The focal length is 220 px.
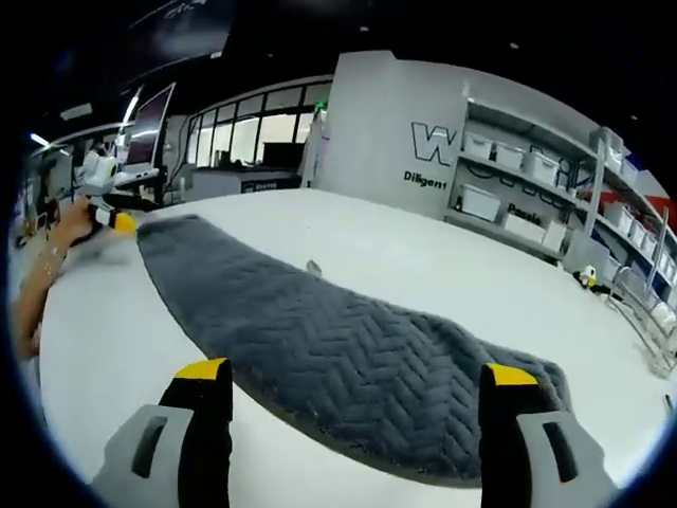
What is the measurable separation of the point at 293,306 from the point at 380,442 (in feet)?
0.503

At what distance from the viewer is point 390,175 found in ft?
8.217

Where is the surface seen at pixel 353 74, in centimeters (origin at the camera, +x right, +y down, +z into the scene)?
(4.5, -243.4, 211.4)

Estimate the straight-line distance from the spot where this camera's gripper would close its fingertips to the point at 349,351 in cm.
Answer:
5.2

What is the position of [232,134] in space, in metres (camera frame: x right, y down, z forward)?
(-2.762, -3.018, 4.067)

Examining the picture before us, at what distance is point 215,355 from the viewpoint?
0.479ft

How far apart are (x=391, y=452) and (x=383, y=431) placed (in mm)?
17

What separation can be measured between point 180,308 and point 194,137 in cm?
742.4

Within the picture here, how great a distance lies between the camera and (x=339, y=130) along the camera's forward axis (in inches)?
96.50

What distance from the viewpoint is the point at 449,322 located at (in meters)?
0.211

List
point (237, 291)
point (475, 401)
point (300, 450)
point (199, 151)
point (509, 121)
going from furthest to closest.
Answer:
point (199, 151), point (509, 121), point (237, 291), point (475, 401), point (300, 450)

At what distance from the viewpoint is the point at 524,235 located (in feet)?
5.504

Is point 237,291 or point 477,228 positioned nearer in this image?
point 237,291

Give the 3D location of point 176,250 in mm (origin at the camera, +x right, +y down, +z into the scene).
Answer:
(-277, -22, 277)

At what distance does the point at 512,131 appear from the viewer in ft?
5.518

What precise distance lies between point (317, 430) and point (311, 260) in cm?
23.9

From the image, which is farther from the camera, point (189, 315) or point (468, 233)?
point (468, 233)

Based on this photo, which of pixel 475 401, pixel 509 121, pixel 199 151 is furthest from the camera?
pixel 199 151

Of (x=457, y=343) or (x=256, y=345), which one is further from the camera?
(x=457, y=343)

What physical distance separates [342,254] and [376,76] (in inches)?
113.33

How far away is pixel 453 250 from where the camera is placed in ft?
1.779

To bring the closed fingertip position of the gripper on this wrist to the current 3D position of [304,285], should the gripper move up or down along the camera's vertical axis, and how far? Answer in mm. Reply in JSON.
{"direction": "up", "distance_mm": 30}

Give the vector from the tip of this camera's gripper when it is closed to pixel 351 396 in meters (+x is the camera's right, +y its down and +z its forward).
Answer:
(-0.010, 0.036, 0.008)

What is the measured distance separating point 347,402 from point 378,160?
2.729 meters

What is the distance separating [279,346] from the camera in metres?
0.167

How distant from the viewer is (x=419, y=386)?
0.147m

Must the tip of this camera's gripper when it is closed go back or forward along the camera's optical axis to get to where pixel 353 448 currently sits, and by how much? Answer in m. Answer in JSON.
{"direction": "back", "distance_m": 0.024}
